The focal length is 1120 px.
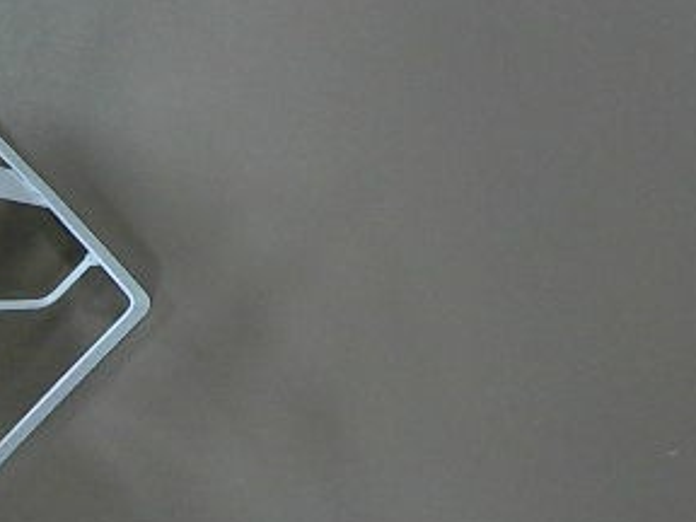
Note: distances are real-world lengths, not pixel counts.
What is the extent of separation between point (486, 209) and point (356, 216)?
50 millimetres

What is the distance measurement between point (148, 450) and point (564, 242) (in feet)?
0.580

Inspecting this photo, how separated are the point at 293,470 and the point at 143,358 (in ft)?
0.240

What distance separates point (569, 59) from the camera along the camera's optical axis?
41.5 cm

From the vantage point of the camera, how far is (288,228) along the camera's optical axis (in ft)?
1.442

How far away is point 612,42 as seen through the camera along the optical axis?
16.18 inches

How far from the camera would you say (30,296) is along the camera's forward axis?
464mm

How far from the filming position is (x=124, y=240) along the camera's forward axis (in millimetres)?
457

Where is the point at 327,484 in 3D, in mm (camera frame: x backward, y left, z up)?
(-429, 7, -82)

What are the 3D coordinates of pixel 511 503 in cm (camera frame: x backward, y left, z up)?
(-41.1, -5.9, -8.7)

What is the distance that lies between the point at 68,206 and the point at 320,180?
0.340 feet

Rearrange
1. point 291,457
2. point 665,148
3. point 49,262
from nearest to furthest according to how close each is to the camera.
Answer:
point 665,148 → point 291,457 → point 49,262

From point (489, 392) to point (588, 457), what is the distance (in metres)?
0.042

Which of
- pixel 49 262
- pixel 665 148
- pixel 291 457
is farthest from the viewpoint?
pixel 49 262

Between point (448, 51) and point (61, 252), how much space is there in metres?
0.172

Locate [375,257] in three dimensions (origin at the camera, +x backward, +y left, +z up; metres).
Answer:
(-0.430, -0.011, 0.001)

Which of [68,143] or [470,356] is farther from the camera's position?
[68,143]

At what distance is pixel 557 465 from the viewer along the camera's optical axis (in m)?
0.407

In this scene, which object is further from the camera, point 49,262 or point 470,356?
point 49,262

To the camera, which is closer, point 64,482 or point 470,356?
point 470,356

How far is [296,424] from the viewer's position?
434 millimetres

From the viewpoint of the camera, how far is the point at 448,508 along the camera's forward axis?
41.7 centimetres

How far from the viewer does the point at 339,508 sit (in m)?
0.427
